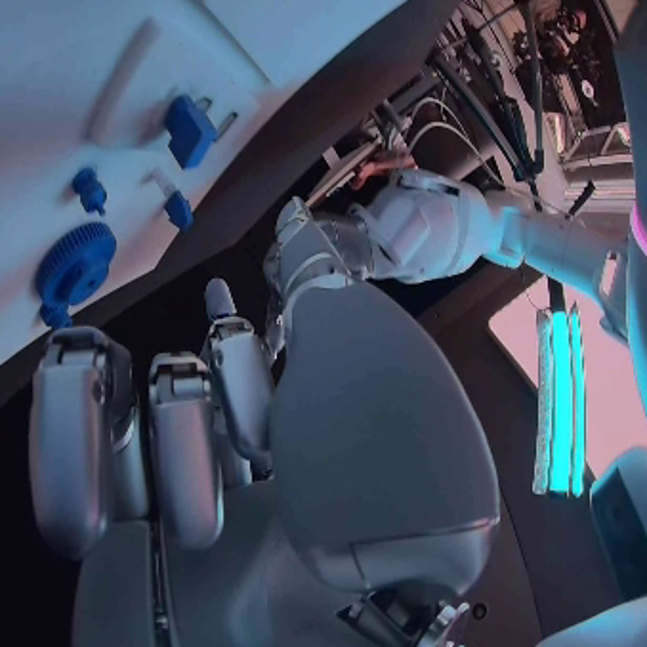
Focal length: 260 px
Operator: If I drew a straight line from the spot at pixel (396, 125) to the spot at pixel (208, 73), how long would it be? (Unit: centimetres)
Robot: 125
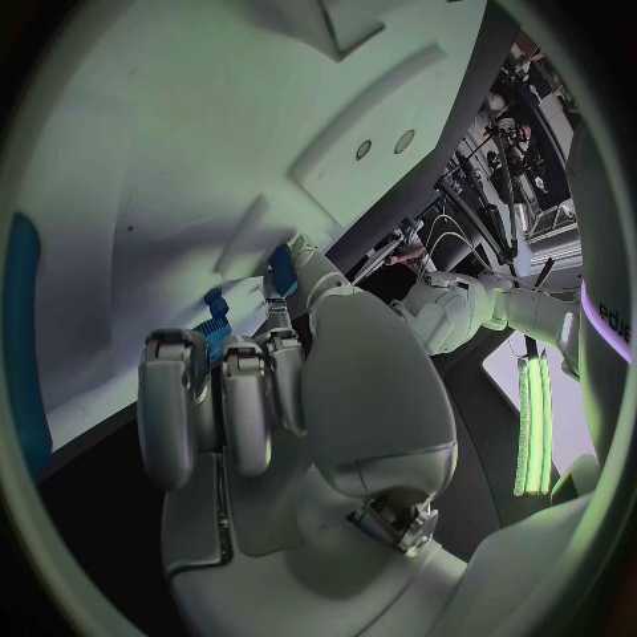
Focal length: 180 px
Operator: If I drew a straight line from the spot at pixel (264, 202) to the spot at pixel (463, 416), how long would it be? (Unit: centimetres)
Robot: 226
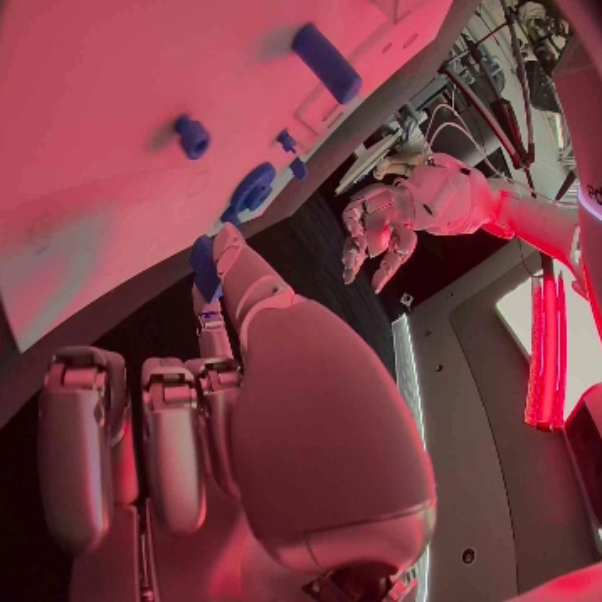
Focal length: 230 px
Operator: If I drew a straight line from the spot at pixel (153, 125) to the spot at pixel (360, 158), how long would it be? (Unit: centimetres)
Robot: 167
